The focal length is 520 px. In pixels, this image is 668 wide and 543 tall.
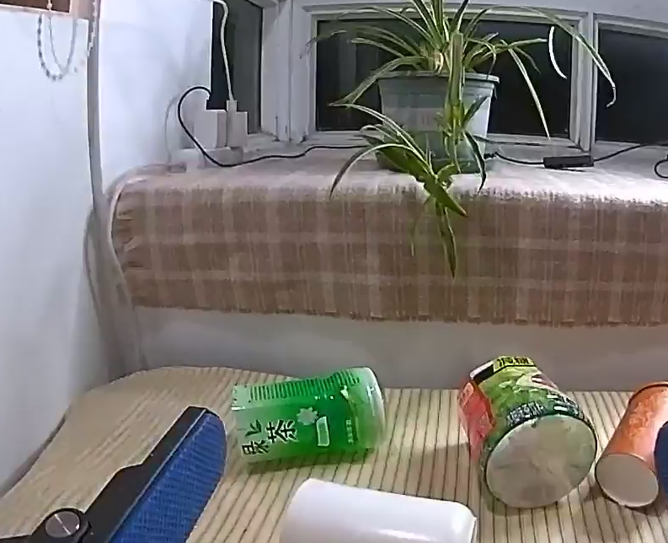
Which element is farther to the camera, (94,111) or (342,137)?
(342,137)

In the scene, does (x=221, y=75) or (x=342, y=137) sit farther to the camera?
(x=342, y=137)

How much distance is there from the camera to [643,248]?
439 millimetres

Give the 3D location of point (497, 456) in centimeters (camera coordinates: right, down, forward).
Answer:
(10.1, 11.9, 30.5)

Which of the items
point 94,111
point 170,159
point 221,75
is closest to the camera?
point 94,111

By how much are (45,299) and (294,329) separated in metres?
0.268

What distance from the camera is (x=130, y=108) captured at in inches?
23.09

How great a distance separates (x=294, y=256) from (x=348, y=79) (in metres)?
0.857

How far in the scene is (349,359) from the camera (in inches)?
21.35

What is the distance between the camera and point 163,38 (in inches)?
25.03

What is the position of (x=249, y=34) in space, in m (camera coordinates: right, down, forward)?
(-0.214, -0.544, 1.111)

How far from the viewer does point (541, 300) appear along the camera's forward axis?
1.564ft

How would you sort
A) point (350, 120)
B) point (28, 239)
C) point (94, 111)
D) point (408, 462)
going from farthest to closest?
point (350, 120), point (94, 111), point (28, 239), point (408, 462)

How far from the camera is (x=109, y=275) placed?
56.5 cm

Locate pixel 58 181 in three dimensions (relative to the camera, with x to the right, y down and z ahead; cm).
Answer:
(-29.2, -9.0, 48.2)

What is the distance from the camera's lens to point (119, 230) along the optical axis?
55.0 cm

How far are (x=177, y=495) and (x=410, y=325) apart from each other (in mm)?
438

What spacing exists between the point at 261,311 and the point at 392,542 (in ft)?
1.124

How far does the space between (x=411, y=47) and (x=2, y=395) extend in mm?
574

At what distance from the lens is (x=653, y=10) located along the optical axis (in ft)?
3.184

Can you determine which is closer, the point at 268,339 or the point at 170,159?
the point at 268,339

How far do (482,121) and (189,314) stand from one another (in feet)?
1.334

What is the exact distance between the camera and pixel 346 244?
0.502 metres
